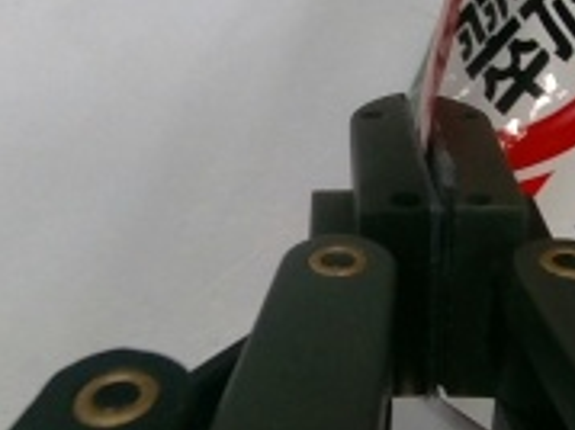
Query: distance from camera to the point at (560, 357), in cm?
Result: ~6.3 cm
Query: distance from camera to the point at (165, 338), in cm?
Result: ~13.5 cm
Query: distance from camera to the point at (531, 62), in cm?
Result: ~14.8 cm
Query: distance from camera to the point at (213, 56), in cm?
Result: ~16.6 cm
